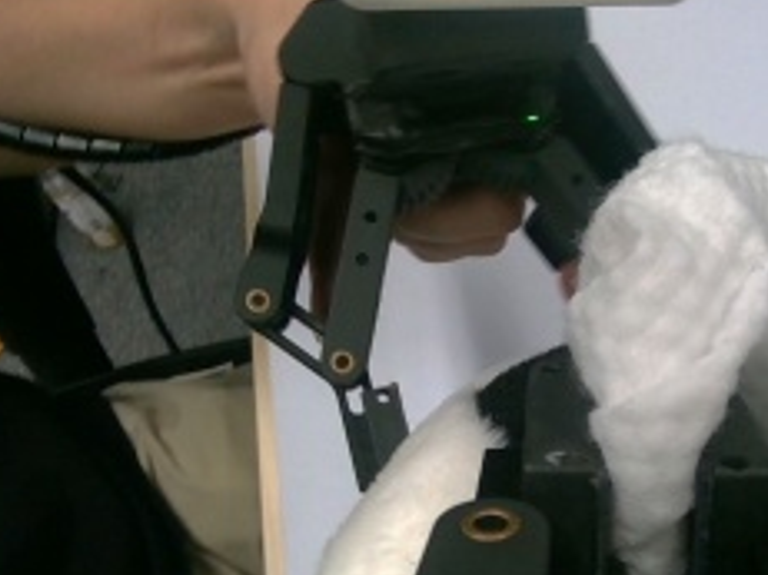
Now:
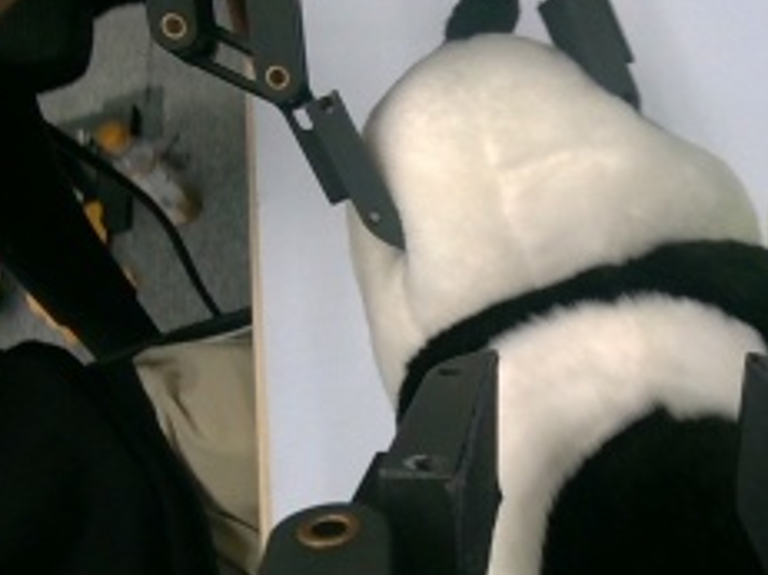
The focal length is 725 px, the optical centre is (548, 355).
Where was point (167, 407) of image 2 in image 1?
[147, 443]
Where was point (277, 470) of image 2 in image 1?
[286, 511]
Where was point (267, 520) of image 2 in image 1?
[277, 557]
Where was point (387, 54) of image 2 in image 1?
hidden
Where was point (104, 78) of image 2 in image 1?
hidden
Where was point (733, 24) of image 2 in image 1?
[692, 131]
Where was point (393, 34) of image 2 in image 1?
hidden
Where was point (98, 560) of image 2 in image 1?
out of view
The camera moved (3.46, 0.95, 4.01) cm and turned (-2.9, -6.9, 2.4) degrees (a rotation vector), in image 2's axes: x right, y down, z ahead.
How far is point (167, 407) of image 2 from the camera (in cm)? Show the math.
Match in image 1: (147, 443)
Lens distortion: small
Without the rotation = (147, 443) rotated by (2.9, 6.9, -2.4) degrees = (259, 416)
Parallax in x = 259 - 167 = 92 px
Pixels from centre = 259 - 548 = -289 px
Depth = (focal length × move right - pixels from centre × move ahead) / parallax = (725 × 3.46 - (-289) × 4.01) / 92 = (2508.5 - (-1158.89)) / 92 = 3667.39 / 92 = 39.9 cm
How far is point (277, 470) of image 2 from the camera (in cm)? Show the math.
Match in image 1: (286, 511)
Lens distortion: small
Without the rotation = (286, 511) rotated by (2.9, 6.9, -2.4) degrees = (389, 477)
Parallax in x = 389 - 277 = 112 px
Pixels from centre = 389 - 548 = -159 px
Depth = (focal length × move right - pixels from centre × move ahead) / parallax = (725 × 3.46 - (-159) × 4.01) / 112 = (2508.5 - (-637.59)) / 112 = 3146.09 / 112 = 28.1 cm
